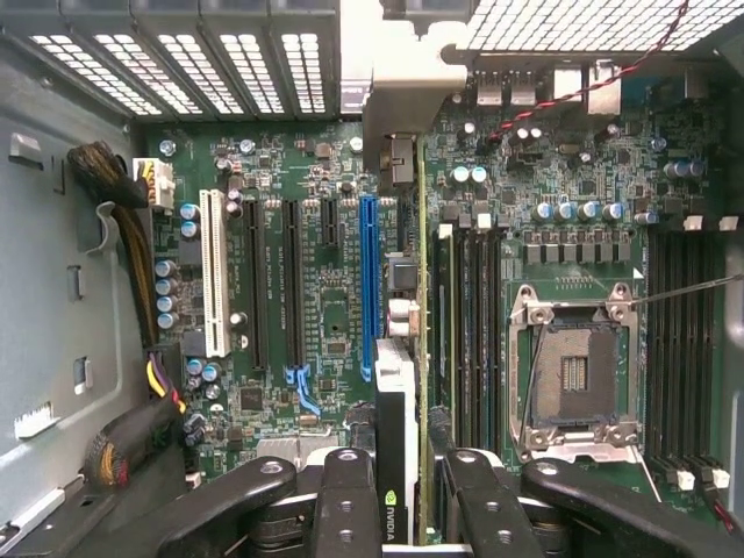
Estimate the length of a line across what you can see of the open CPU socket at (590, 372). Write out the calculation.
True size: about 7.7 cm
Edges: (508, 374), (637, 372)
Apparent size = sqrt((637 - 508)^2 + (374 - 372)^2) = 129 px
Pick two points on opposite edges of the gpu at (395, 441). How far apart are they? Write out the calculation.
True size: about 1.1 cm
Edges: (377, 441), (417, 441)
Apparent size = 417 - 377 = 40 px
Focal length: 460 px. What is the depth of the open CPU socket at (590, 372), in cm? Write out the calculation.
Distance from the camera = focal length * true size / apparent size = 460 * 7.7 / 129 = 27.5 cm
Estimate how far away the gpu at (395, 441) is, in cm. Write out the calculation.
Distance from the camera = focal length * true size / apparent size = 460 * 1.1 / 40 = 12.7 cm
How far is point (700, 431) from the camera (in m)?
0.264
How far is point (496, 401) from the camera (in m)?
0.257
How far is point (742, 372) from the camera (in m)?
0.257
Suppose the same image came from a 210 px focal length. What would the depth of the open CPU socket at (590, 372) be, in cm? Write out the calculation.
Distance from the camera = focal length * true size / apparent size = 210 * 7.7 / 129 = 12.5 cm
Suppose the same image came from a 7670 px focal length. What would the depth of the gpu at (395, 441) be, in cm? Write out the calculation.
Distance from the camera = focal length * true size / apparent size = 7670 * 1.1 / 40 = 210.9 cm
